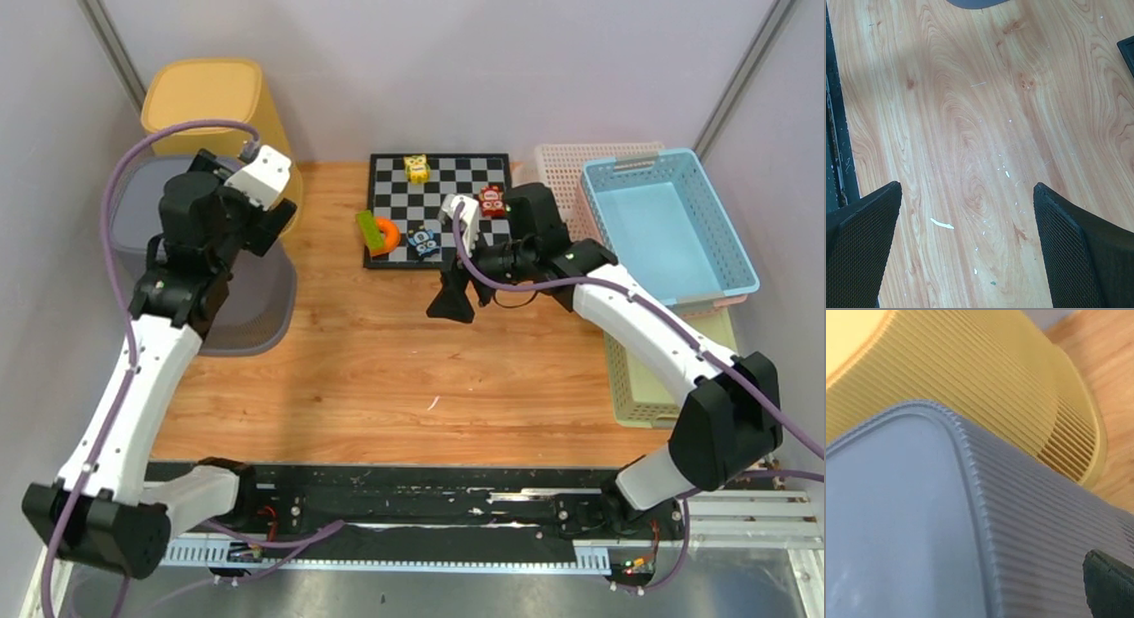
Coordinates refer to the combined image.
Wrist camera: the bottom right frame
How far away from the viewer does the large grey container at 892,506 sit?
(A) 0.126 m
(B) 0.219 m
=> B
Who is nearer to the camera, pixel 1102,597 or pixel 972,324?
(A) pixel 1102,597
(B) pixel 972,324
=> A
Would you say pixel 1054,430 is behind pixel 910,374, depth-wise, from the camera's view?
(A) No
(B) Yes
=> B
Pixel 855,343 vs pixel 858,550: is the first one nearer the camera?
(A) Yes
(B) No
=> B
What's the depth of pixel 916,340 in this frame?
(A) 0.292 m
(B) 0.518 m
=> A
